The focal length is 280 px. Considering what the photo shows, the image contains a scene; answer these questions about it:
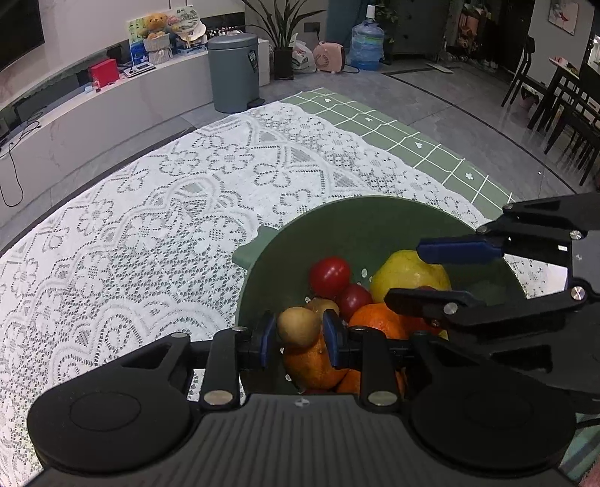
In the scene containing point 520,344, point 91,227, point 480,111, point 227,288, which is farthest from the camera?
point 480,111

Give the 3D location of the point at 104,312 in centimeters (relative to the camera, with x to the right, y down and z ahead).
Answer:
(-19.1, 6.0, 21.7)

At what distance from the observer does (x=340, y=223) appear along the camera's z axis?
20.5 centimetres

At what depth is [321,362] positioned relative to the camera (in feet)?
0.556

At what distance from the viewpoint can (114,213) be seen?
0.961ft

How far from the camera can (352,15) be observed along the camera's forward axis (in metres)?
1.731

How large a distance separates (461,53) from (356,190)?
4.521 m

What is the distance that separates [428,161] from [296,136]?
20.4cm

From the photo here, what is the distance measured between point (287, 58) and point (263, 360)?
1906 millimetres

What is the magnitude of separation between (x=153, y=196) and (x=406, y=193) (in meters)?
0.318

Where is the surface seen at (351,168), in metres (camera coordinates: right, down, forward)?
(0.066, -0.108, 0.355)

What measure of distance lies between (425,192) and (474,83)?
311.6cm

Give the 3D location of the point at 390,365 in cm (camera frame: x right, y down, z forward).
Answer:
(2.6, 3.4, 7.5)

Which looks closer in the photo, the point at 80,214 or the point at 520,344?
the point at 520,344

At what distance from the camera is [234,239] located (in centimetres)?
27.6

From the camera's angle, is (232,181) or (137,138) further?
(137,138)

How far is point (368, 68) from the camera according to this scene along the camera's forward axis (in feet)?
6.153

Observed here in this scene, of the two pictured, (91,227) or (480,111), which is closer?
(91,227)

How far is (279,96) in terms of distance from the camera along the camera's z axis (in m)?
1.416

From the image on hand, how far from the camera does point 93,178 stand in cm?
98.1

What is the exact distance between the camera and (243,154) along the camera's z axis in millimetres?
367

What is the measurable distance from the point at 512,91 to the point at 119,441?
11.902ft

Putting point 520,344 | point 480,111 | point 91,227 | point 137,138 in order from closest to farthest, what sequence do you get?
point 520,344
point 91,227
point 137,138
point 480,111
